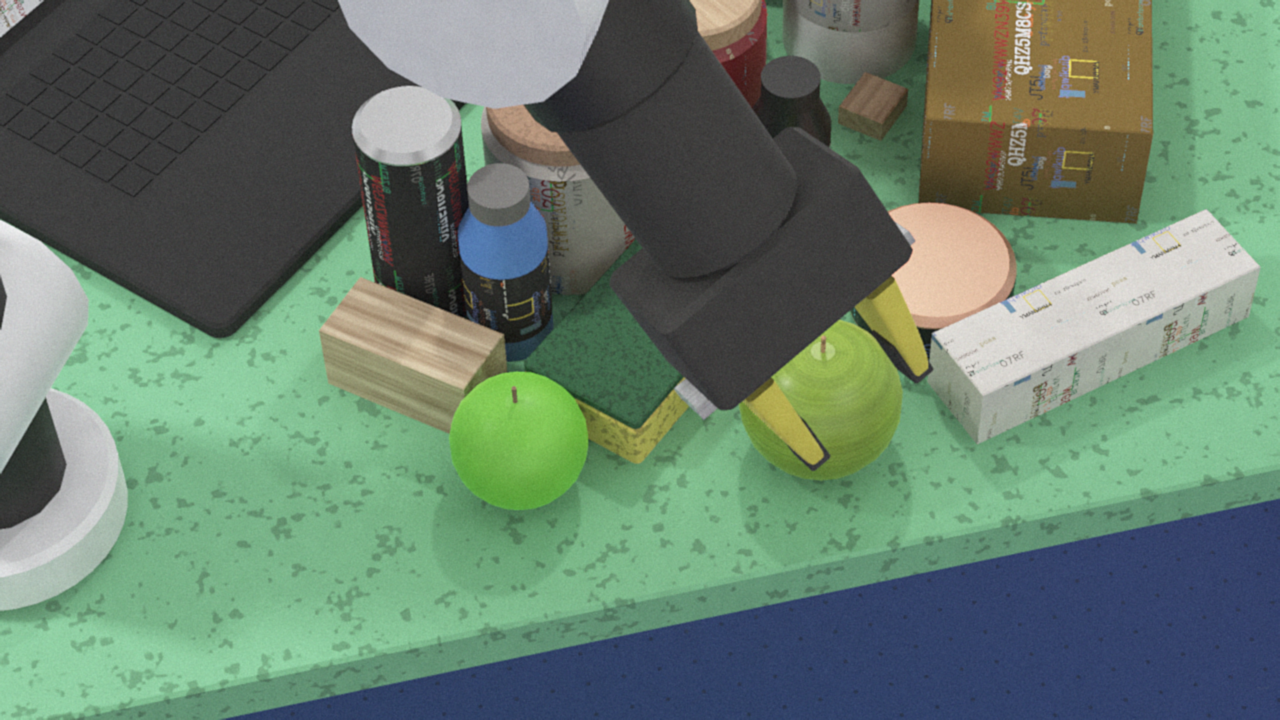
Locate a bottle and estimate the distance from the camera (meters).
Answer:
(506, 260), 1.321 meters

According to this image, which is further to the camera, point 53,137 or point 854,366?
point 53,137

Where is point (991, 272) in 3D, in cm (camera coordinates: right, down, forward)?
(17.8, -4.4, 136.6)

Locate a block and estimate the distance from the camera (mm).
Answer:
[873, 106], 1469 mm

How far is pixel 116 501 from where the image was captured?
1300 mm

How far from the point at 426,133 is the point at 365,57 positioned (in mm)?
221

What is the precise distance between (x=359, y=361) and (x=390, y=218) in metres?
0.075

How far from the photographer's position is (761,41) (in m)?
1.385

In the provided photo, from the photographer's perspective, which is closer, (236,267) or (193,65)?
(236,267)

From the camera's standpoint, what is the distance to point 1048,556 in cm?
238.5

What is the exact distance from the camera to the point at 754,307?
0.975m

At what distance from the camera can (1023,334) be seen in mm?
1333

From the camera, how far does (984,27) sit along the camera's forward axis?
142.8 centimetres

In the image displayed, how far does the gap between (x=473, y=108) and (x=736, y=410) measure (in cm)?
25.7

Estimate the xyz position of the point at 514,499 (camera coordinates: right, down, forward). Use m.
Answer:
(-0.060, 0.067, 1.290)

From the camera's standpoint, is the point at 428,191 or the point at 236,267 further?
the point at 236,267

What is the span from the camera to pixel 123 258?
141.4 cm

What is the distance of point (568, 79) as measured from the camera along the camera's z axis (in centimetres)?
89.4

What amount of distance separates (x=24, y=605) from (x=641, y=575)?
0.969 feet
